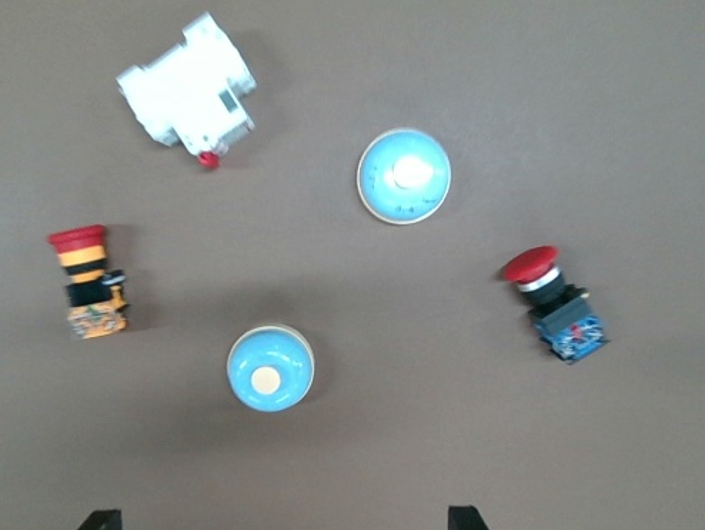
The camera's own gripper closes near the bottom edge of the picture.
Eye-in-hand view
Query: Estimate the vertical offset, in the gripper frame, from the end-effector axis to the glossy round blue bell at (x=406, y=170). (Unit: centimetres)
Result: up: 13.0
Query: From the wrist camera view, is the glossy round blue bell at (x=406, y=170) on the gripper's left side? Write 1 for yes and 0 for no.
Result: 0
Query: how much do we translate the arm in the plane perpendicular to the gripper's axis to target the white breaker
(Unit: centimetres)
Result: left: 7.6, then up: 17.8
Query: How much distance separates the camera from the glossy round blue bell at (x=406, y=170) (centimetres)? Number only.
Result: 35.0
Query: Along the approach direction, how far must the gripper still advance to reach the white breaker (centimetres)? Number only.
Result: 21.2
